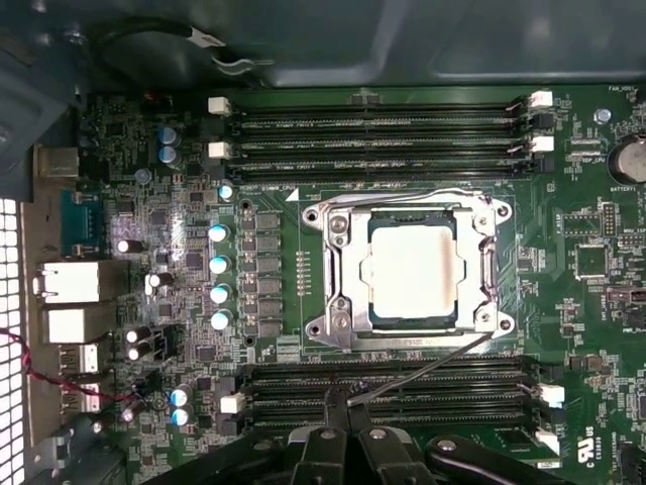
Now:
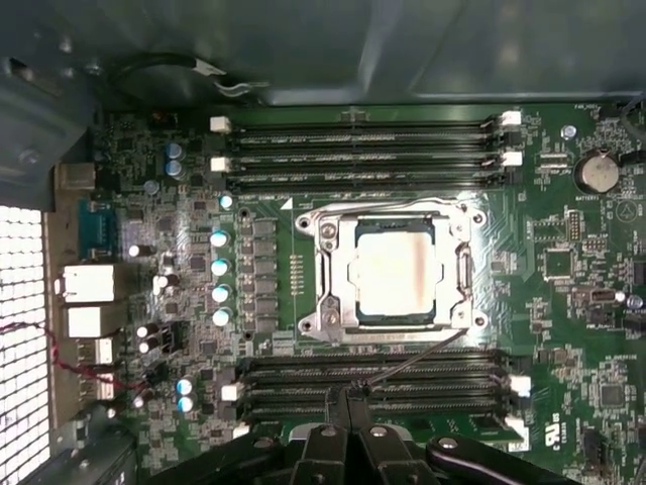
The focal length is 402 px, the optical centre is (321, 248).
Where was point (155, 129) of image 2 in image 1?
[148, 113]
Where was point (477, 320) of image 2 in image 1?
[503, 324]
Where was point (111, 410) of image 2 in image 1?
[97, 424]
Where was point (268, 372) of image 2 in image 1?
[272, 381]
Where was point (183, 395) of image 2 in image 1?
[177, 407]
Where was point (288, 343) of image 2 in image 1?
[293, 348]
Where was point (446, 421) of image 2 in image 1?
[470, 436]
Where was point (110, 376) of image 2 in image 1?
[96, 386]
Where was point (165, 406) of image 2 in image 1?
[157, 419]
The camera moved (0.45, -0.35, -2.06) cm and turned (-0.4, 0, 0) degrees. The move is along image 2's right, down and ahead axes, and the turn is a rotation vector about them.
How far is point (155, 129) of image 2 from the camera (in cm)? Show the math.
In image 1: (148, 113)
Lens distortion: small
Corrected for the turn = (148, 113) rotated by (0.4, 0, 0) degrees = (148, 110)
Disparity in y = 110 − 129 = -19 px
Pixels from centre = 110 − 248 = -138 px
Depth = (focal length × move down − pixels from centre × move ahead) / disparity = (402 × (-0.35) − (-138) × (-2.06)) / (-19) = (-140.7 − 284.28) / (-19) = -424.98 / (-19) = 22.4 cm
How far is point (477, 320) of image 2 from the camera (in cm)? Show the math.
In image 1: (503, 324)
Lens distortion: small
Corrected for the turn = (503, 324) rotated by (0.4, 0, 0) degrees = (503, 321)
Disparity in x = 503 − 477 = 26 px
Pixels from centre = 503 − 321 = 182 px
Depth = (focal length × move right − pixels from centre × move ahead) / disparity = (402 × 0.45 − 182 × (-2.06)) / 26 = (180.9 − (-374.92)) / 26 = 555.82 / 26 = 21.4 cm
